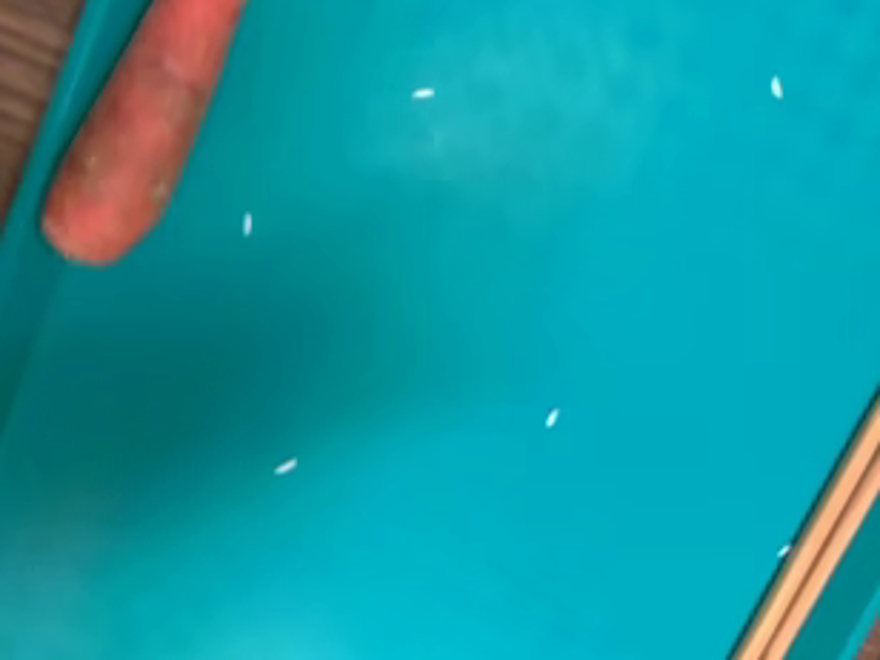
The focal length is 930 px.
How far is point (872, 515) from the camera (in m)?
0.32
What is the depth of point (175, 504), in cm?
28.3
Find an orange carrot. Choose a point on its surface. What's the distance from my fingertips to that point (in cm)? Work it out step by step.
Where the fingertips would meet: pixel (428, 659), depth ≈ 9.5 cm
Orange carrot: pixel (121, 172), depth ≈ 23.4 cm
Forward = object depth - fingertip depth = 23.4 - 9.5 = 13.9 cm
Right of the fingertips ≈ -7.9 cm
Down from the fingertips ≈ -7.4 cm
Total distance = sqrt(forward^2 + right^2 + down^2) = sqrt(13.9^2 + (-7.9)^2 + (-7.4)^2) = 17.6 cm
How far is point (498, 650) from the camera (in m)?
0.31
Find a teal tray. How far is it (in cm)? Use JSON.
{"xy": [387, 644], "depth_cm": 30.6}
